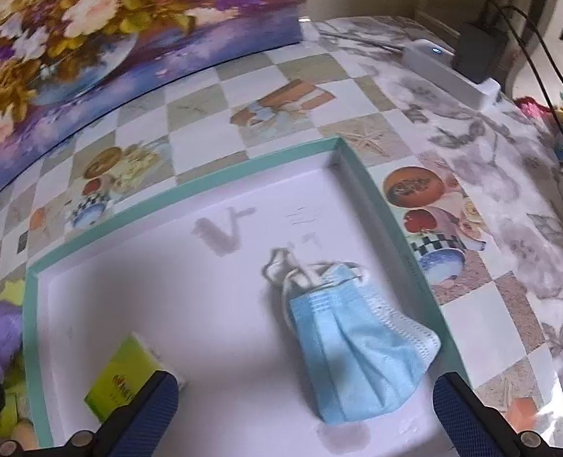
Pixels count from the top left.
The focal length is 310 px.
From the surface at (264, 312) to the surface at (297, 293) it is 3cm.
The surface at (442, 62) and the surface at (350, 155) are 20cm apart.
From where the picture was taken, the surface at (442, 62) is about 28cm away.
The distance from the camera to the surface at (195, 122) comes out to 30cm.
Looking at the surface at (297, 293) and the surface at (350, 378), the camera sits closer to the surface at (350, 378).
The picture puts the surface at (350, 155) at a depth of 21cm.
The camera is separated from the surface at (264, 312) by 19cm.
